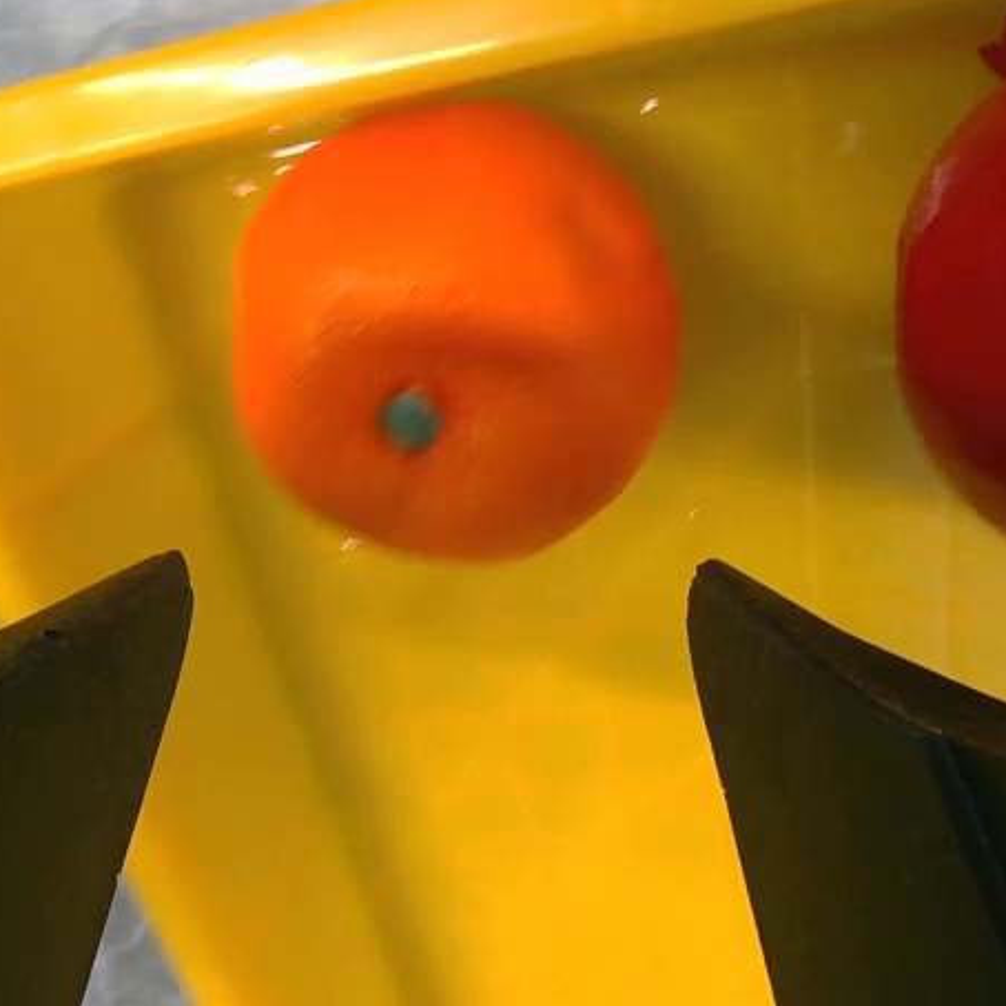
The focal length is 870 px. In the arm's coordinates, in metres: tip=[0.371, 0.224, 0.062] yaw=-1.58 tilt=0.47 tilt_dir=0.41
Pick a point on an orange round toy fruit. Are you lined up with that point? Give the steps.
Orange round toy fruit: pixel (457, 320)
Spot straight below the gripper: (484, 465)
Gap right in the image ~ 0.008 m (measured in the arm's xy plane; from this camera angle, the point appears left of the landing spot)
Gap up in the image ~ 0.048 m
Image right, in the arm's axes = (cos(yaw), sin(yaw)) = (cos(-1.58), sin(-1.58)) = (-0.009, -1.000)
Image up, in the arm's axes = (-sin(yaw), cos(yaw)) = (1.000, -0.009)
Move = gap right * image right + gap up * image up = 0.008 * (-0.009, -1.000) + 0.048 * (1.000, -0.009) = (0.048, -0.008) m
Target = tip + move = (0.371, 0.224) + (0.048, -0.008) = (0.419, 0.216) m
Distance to move = sqrt(0.048**2 + (-0.008)**2) = 0.049 m
Lined up (within 0.02 m)? 0.049 >= 0.02, so no
